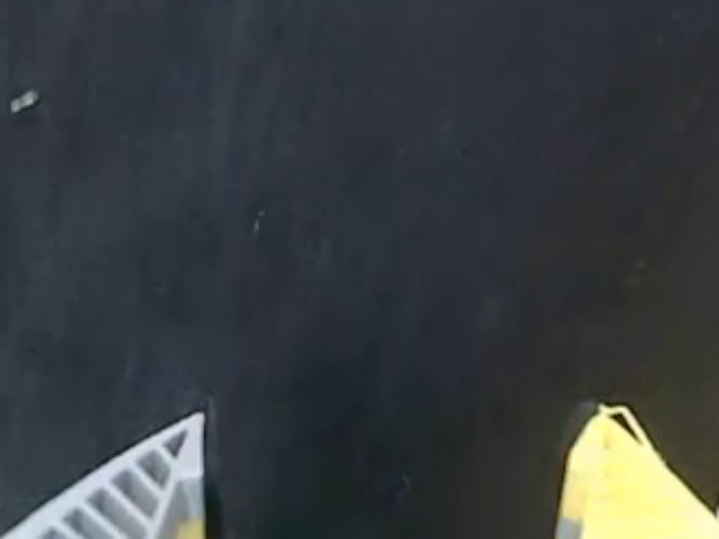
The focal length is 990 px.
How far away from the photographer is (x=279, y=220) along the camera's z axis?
0.153 m

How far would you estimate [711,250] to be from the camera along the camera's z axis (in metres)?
0.167

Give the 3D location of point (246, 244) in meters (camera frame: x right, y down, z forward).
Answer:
(-0.017, -0.004, 0.152)

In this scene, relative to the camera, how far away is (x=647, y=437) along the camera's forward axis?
0.162m

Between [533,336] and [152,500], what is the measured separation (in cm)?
7.2

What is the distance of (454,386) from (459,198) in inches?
1.16

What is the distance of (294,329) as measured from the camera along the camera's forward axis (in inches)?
6.00

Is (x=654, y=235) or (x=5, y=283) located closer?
(x=5, y=283)

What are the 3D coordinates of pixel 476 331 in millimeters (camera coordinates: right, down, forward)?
(18, 10, 158)

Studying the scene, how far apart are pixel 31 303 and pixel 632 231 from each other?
0.095 metres

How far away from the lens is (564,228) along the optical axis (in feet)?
0.532

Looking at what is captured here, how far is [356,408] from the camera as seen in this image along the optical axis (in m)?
0.153

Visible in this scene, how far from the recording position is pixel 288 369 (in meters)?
0.152

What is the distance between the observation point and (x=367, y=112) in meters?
0.157

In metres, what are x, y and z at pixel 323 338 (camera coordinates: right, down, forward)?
(-0.006, 0.011, 0.153)

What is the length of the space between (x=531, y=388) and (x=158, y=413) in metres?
0.058

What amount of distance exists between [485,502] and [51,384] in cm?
6.9

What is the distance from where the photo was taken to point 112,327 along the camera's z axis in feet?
0.481
